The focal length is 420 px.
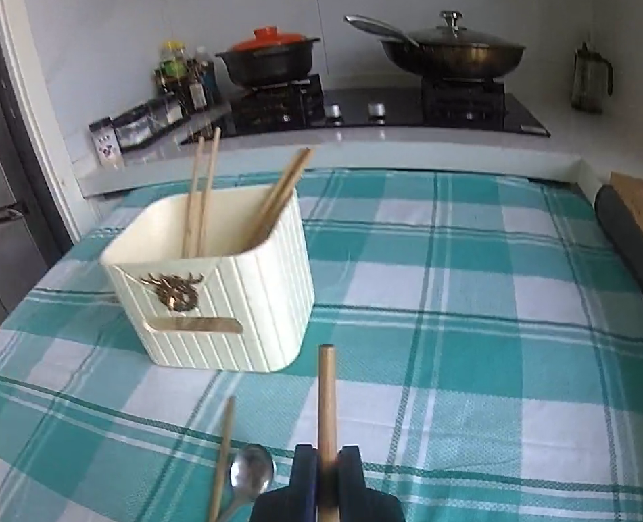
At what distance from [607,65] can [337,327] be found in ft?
3.257

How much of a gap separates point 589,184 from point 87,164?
1036 millimetres

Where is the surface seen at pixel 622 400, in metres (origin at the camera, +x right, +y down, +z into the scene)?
(0.262, 0.105, 0.275)

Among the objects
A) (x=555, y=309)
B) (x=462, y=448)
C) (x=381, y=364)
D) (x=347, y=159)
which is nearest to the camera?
(x=462, y=448)

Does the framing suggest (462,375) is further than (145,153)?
No

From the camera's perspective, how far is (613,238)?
440 millimetres

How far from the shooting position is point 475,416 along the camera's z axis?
11.49 inches

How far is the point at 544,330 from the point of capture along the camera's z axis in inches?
14.02

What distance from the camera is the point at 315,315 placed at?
419mm

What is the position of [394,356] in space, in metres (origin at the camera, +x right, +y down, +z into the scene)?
(0.065, 0.084, 0.355)

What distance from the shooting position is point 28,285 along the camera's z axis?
1037 millimetres

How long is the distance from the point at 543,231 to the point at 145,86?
109.4cm

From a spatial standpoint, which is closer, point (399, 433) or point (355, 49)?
point (399, 433)

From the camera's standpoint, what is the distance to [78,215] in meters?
0.861

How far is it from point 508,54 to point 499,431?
75.8 cm

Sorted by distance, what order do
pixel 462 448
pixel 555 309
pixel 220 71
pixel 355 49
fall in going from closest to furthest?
pixel 462 448, pixel 555 309, pixel 355 49, pixel 220 71

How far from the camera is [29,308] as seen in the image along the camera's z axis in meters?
0.524

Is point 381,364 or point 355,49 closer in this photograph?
point 381,364

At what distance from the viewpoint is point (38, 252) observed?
93.5 cm

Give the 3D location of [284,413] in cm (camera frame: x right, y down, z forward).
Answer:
(-3.0, 12.3, 32.1)

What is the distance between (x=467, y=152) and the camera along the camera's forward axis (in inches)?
25.42

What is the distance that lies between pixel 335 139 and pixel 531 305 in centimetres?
45.7

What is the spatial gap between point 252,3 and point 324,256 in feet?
3.307
